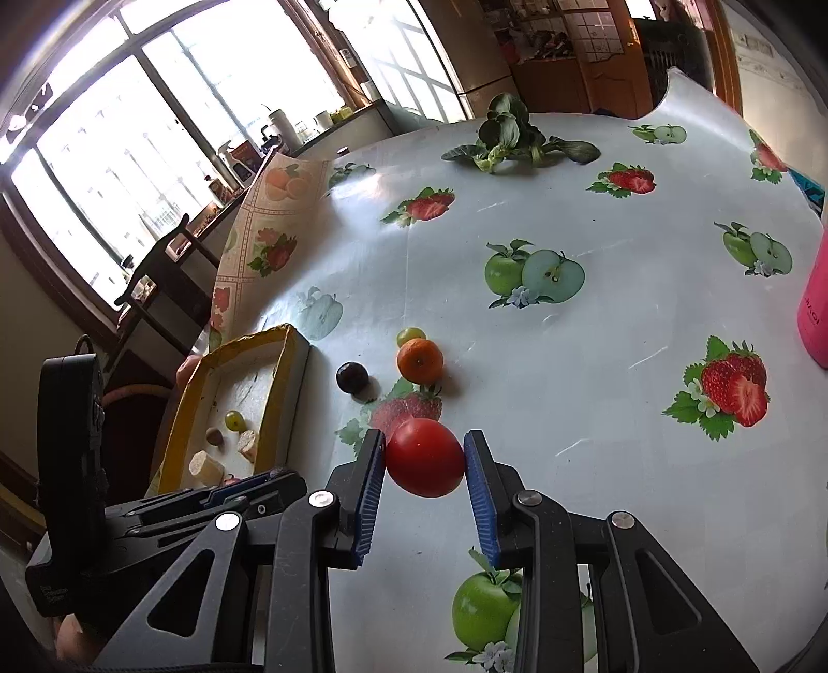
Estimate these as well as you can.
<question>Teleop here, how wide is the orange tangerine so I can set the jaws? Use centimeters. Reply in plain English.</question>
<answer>3.8 cm, roughly.</answer>
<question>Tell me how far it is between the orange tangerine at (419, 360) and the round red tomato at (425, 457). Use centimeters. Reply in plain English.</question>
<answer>About 13.4 cm apart.</answer>
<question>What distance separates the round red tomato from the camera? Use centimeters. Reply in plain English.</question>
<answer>Somewhere near 11.2 cm.</answer>
